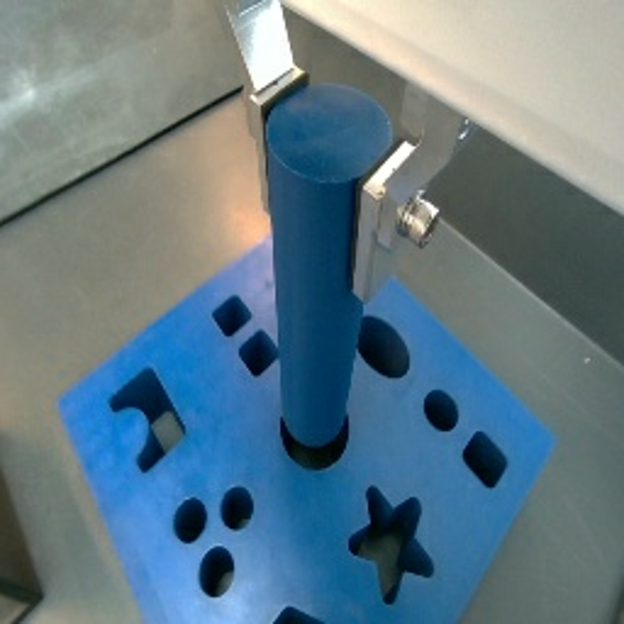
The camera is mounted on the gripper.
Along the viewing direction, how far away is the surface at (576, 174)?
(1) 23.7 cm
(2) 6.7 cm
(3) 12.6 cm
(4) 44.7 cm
2
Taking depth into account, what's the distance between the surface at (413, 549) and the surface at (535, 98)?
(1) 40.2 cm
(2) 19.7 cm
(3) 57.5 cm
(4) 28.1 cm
2
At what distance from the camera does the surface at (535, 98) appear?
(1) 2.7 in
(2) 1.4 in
1
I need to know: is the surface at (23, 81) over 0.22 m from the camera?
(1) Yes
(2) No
1
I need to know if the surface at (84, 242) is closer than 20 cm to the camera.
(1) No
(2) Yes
1
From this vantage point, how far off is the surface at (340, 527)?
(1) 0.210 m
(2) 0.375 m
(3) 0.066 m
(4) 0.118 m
1
